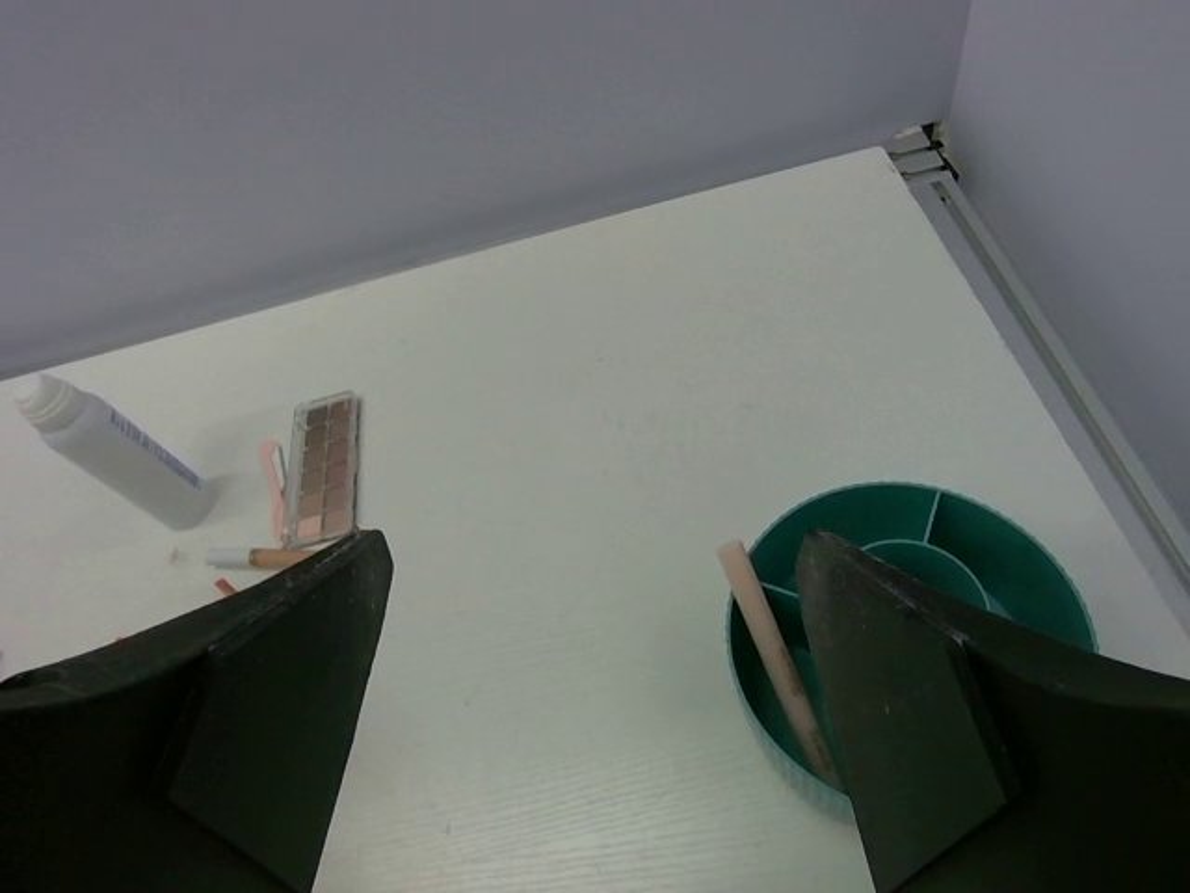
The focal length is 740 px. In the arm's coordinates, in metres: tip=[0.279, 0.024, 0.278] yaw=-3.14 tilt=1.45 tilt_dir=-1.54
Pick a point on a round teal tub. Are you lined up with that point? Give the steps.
Round teal tub: at (1010, 566)
Spot straight below the gripper: (714, 785)
Offset right in the picture ≈ 0.150 m
Offset up in the picture ≈ 0.078 m
Picture right, in the arm's axes = (cos(yaw), sin(yaw)) = (cos(-3.14), sin(-3.14)) = (-1.000, -0.002)
Picture up, in the arm's axes = (-sin(yaw), cos(yaw)) = (0.002, -1.000)
Move = offset right × picture right + offset up × picture up = 0.150 × (-1.000, -0.002) + 0.078 × (0.002, -1.000) = (-0.150, -0.078) m
Goal = tip + move = (0.279, 0.024) + (-0.150, -0.078) = (0.129, -0.054) m
Distance to move = √((-0.150)² + (-0.078)²) = 0.169 m
Lined up (within 0.02 m)? 0.169 ≥ 0.02, so no
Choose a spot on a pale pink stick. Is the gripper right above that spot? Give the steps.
Pale pink stick: at (733, 557)
Spot straight below the gripper: (714, 785)
Offset right in the picture ≈ 0.025 m
Offset up in the picture ≈ 0.076 m
Picture right, in the arm's axes = (cos(yaw), sin(yaw)) = (cos(-3.14), sin(-3.14)) = (-1.000, -0.002)
Picture up, in the arm's axes = (-sin(yaw), cos(yaw)) = (0.002, -1.000)
Move = offset right × picture right + offset up × picture up = 0.025 × (-1.000, -0.002) + 0.076 × (0.002, -1.000) = (-0.025, -0.076) m
Goal = tip + move = (0.279, 0.024) + (-0.025, -0.076) = (0.254, -0.052) m
Distance to move = √((-0.025)² + (-0.076)²) = 0.080 m
Lined up (within 0.02 m)? 0.080 ≥ 0.02, so no
